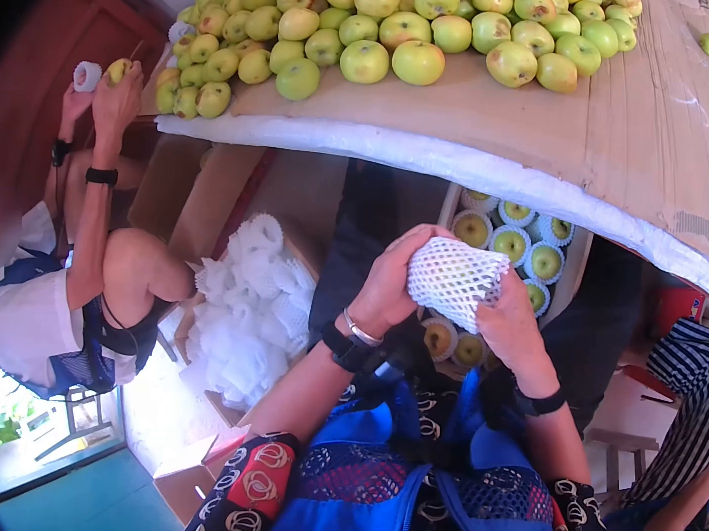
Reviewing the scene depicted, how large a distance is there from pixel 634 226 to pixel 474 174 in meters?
0.227

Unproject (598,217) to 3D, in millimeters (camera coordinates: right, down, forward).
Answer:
(295, -68, 290)

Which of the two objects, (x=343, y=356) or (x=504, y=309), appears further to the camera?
(x=343, y=356)

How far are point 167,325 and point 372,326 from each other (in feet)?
3.322

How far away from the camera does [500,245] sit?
55.7 centimetres

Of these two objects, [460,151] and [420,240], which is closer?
[420,240]

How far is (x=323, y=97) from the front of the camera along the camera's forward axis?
1.307ft

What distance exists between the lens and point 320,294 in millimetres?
527

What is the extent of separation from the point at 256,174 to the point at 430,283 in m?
0.776

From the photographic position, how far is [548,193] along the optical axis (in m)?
0.315

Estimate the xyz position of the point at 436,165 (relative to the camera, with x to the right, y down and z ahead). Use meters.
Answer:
(0.097, -0.124, 0.358)

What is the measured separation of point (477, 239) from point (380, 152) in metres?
0.290

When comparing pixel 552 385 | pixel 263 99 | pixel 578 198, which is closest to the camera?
pixel 552 385

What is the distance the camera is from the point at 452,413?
0.303 meters

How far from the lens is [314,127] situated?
40.1cm

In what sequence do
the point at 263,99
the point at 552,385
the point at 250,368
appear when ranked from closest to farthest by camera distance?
the point at 552,385, the point at 263,99, the point at 250,368

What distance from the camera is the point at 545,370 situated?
0.798 feet

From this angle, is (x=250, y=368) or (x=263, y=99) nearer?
(x=263, y=99)

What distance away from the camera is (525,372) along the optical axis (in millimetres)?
245

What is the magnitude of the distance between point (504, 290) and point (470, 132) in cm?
19.9

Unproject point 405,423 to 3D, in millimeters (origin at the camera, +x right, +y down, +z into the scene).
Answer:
(51, 172, 303)

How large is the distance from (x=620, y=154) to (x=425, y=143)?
269mm

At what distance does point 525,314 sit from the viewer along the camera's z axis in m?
0.255
